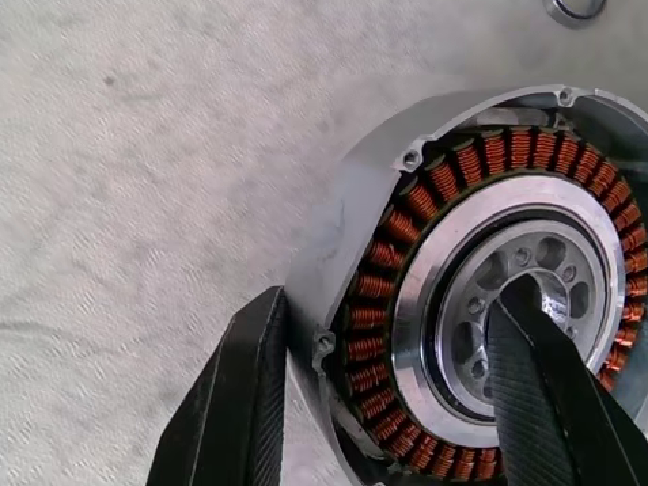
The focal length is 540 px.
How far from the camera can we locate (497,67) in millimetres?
150

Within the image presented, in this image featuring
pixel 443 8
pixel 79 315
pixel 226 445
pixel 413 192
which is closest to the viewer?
pixel 226 445

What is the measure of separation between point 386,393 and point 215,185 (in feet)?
0.205

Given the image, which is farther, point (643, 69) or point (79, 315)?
point (643, 69)

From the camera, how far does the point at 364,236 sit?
0.276 feet

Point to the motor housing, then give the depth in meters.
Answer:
[443, 186], 0.092 meters

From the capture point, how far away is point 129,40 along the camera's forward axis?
123 millimetres

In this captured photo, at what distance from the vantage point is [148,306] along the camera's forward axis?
12.2 cm

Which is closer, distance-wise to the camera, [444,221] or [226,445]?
[226,445]

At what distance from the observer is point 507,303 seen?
3.48 inches

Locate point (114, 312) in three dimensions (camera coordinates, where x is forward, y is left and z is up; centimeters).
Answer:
(11.9, 4.6, -1.5)

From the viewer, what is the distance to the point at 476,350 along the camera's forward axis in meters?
0.101

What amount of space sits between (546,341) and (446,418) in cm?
3.1

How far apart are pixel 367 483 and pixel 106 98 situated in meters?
0.098

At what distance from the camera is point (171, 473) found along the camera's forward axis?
0.206ft

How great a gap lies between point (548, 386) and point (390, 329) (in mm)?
30

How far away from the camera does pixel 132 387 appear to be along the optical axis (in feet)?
0.390

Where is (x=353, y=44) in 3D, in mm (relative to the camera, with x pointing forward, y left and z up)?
(138, -8, 52)
